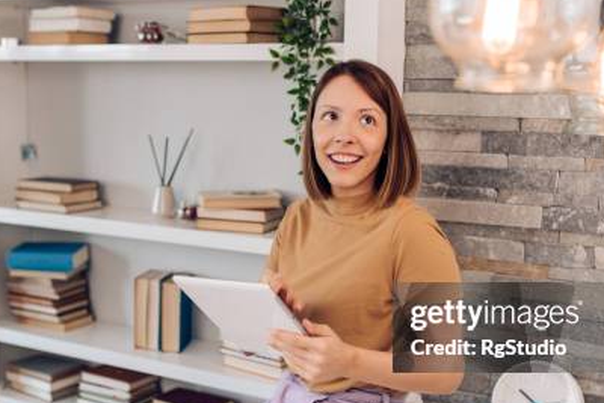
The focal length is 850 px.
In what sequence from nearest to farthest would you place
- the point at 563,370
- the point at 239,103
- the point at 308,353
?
the point at 308,353
the point at 563,370
the point at 239,103

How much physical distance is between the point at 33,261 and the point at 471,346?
54.4 inches

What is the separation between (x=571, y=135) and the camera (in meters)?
1.87

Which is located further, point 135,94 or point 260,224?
point 135,94

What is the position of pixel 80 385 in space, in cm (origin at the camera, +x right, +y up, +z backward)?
(-69, -57, -263)

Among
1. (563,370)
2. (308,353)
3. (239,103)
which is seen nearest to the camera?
(308,353)

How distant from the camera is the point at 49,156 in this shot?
2.83 m

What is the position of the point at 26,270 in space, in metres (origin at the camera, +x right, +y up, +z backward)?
(-0.86, -0.22, -2.66)

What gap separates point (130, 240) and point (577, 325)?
1.42 meters

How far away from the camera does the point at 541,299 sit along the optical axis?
1933mm

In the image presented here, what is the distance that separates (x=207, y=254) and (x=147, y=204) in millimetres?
267

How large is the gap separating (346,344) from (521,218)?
602mm

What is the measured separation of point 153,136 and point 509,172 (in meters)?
1.16

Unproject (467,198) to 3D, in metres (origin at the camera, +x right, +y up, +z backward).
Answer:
(0.39, 0.01, -1.99)

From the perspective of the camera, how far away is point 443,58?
6.55ft

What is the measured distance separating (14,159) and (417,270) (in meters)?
1.67

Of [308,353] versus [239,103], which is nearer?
[308,353]

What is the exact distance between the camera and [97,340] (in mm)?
2565

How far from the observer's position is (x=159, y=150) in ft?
8.54

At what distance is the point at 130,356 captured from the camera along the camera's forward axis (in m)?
2.42

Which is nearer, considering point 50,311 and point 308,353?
point 308,353

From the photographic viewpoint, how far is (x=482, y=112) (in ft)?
6.42

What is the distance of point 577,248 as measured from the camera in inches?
73.8
